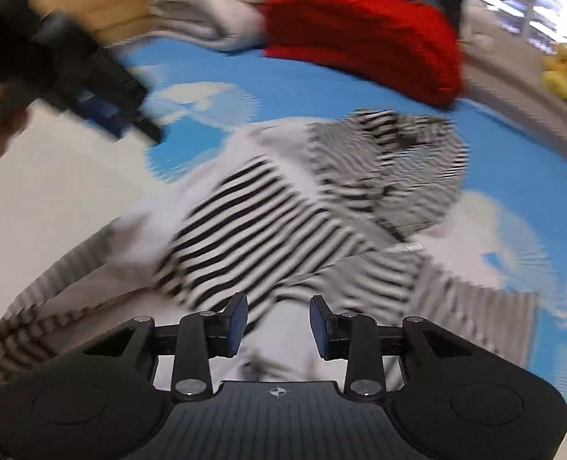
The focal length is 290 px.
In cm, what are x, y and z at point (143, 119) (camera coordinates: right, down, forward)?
(-9.8, -7.8, 18.2)

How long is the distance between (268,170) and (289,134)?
0.08 m

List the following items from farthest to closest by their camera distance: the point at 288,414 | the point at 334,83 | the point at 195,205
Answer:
the point at 334,83
the point at 195,205
the point at 288,414

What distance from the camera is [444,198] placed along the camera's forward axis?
1.227 feet

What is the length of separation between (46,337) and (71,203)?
0.671 ft

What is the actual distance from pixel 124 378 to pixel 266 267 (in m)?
0.26

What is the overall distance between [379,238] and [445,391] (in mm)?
310

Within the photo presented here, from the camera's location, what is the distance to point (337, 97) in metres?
0.62

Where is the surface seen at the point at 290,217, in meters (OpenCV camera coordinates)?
(0.009, -0.016, 0.360)

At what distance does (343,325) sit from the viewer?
0.10 m

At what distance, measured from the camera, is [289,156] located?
428 millimetres

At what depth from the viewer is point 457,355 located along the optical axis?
70mm

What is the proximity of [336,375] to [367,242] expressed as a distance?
16.2 cm

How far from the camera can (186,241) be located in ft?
1.05

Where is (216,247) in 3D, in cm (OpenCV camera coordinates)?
(-7.3, 1.9, 32.0)

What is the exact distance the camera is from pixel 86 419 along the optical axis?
3.9 centimetres

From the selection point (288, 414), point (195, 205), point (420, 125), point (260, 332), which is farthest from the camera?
point (420, 125)

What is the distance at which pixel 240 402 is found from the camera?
0.173ft

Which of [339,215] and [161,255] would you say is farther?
[339,215]

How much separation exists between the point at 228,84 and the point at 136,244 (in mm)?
478

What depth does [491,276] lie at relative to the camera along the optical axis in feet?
1.06

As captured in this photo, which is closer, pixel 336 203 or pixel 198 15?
pixel 336 203

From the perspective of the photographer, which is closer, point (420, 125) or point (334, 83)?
point (420, 125)
